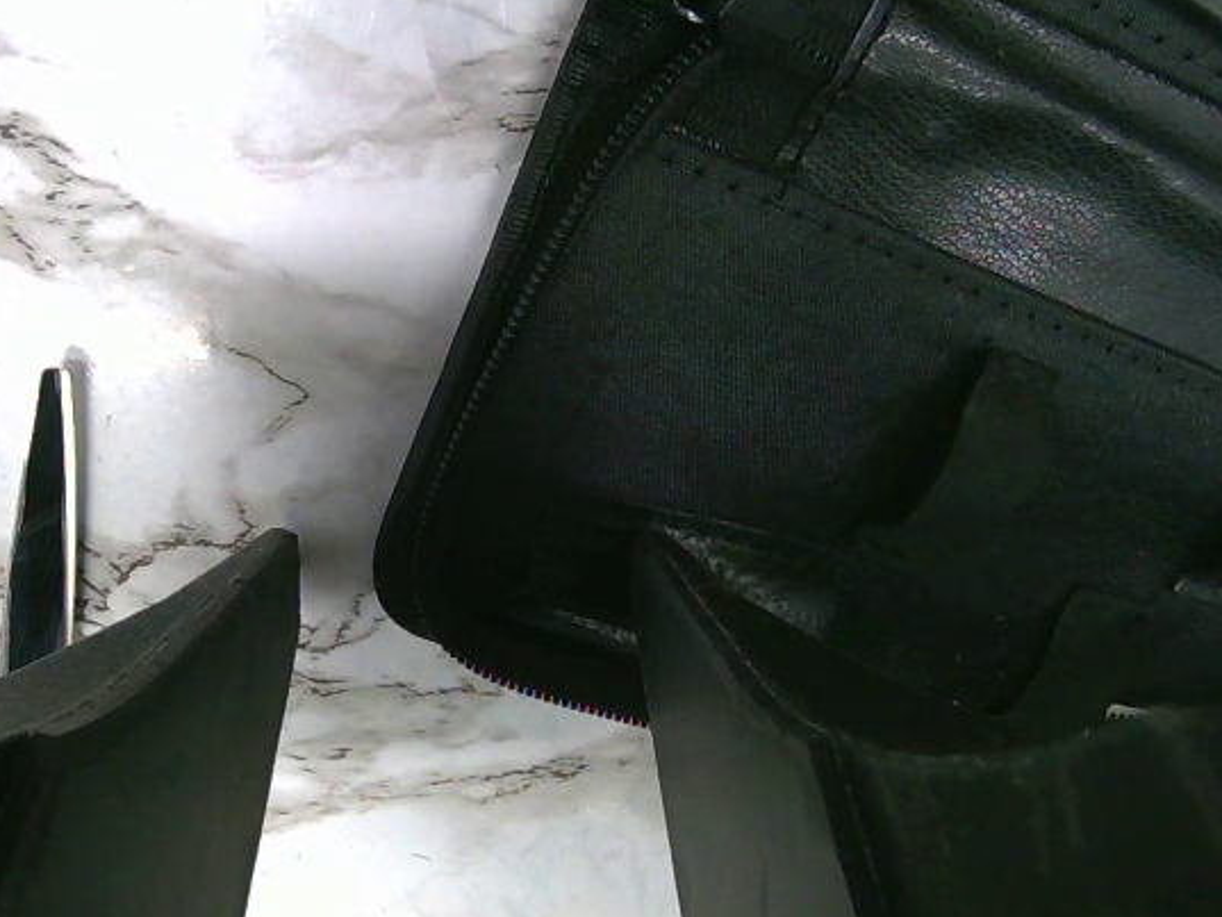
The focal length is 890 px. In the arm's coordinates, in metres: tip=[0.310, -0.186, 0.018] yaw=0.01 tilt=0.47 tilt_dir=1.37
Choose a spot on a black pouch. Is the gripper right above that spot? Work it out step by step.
Black pouch: at (849, 303)
Where the gripper would land: (466, 551)
Error right in the image ≈ 0.060 m
Error up in the image ≈ 0.041 m
Image right, in the arm's axes = (cos(yaw), sin(yaw)) = (cos(0.01), sin(0.01)) = (1.000, 0.010)
Image up, in the arm's axes = (-sin(yaw), cos(yaw)) = (-0.010, 1.000)
Move = error right × image right + error up × image up = 0.060 × (1.000, 0.010) + 0.041 × (-0.010, 1.000) = (0.060, 0.042) m
Goal = tip + move = (0.310, -0.186) + (0.060, 0.042) = (0.370, -0.144) m
Distance to move = √(0.060² + 0.042²) = 0.073 m
Lined up (within 0.02 m)? 0.073 ≥ 0.02, so no
